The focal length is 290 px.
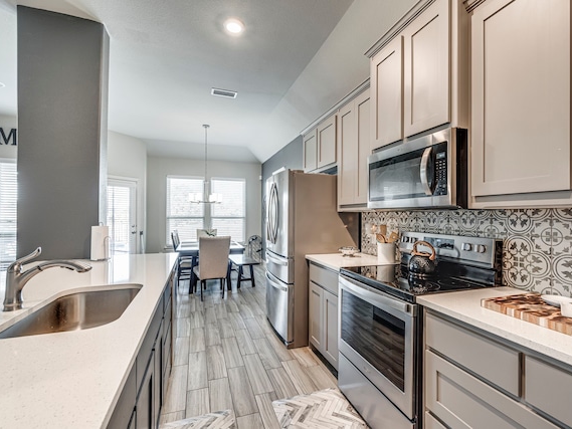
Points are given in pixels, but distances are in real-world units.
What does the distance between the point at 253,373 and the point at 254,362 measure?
0.18 m

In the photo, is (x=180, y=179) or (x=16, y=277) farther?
(x=180, y=179)

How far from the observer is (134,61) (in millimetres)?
3085

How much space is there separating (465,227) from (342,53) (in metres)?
1.78

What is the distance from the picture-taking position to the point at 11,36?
2.75 meters

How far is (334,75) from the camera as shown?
2.85 metres

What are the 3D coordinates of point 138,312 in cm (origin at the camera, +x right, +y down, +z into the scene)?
(-57, 38, 115)

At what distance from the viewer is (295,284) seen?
9.25ft

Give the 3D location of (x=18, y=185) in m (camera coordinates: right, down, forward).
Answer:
(-1.99, -0.22, 2.26)

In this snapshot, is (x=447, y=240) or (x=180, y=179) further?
(x=180, y=179)

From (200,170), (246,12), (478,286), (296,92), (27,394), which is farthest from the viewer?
(200,170)

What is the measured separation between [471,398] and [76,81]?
3214 millimetres

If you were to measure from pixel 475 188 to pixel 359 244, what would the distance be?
172cm

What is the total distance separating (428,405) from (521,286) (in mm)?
781

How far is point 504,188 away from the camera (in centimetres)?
130

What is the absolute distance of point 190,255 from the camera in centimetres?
505

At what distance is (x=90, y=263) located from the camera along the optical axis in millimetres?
2146

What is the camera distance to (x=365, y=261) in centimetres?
249

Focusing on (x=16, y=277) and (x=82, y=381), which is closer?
(x=82, y=381)

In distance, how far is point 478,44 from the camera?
1411 millimetres

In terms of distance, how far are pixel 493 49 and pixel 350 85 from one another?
1.57m

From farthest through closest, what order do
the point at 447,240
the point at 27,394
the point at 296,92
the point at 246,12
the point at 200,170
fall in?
the point at 200,170
the point at 296,92
the point at 246,12
the point at 447,240
the point at 27,394

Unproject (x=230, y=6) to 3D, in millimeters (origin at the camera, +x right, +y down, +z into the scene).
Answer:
(-405, -1537, 2181)
